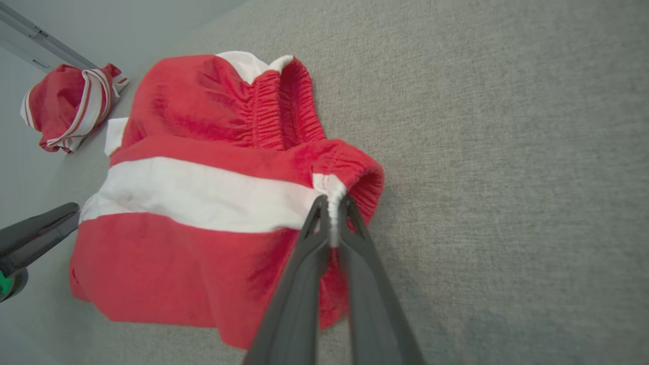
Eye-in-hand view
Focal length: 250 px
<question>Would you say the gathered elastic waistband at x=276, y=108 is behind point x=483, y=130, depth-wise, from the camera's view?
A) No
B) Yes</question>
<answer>B)</answer>
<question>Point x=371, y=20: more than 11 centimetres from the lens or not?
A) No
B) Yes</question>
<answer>B)</answer>
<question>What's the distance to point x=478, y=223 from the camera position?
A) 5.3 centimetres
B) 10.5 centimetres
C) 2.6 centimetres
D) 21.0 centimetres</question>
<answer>B)</answer>
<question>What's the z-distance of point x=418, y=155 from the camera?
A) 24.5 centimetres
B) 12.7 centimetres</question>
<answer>B)</answer>
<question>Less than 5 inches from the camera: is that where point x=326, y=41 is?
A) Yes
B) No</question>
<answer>B)</answer>
